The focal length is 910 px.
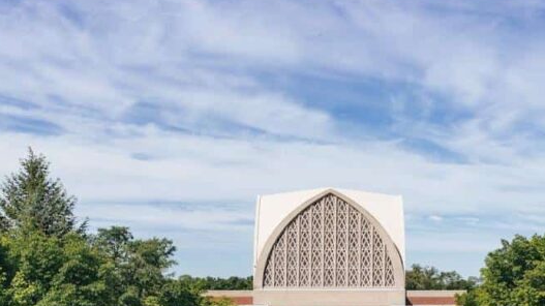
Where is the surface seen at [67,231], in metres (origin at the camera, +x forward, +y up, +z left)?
(80.92, -6.89, 17.88)

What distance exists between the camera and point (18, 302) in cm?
3279

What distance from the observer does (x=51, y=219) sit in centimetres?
8115

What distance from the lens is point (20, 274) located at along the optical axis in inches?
1381

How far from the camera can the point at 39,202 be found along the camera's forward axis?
81188mm

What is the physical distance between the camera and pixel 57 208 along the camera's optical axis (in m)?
81.6

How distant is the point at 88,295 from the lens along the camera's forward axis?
48.1m

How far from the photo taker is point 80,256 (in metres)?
49.0

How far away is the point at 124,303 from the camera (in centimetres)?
7846

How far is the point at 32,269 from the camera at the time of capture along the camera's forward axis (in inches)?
1885
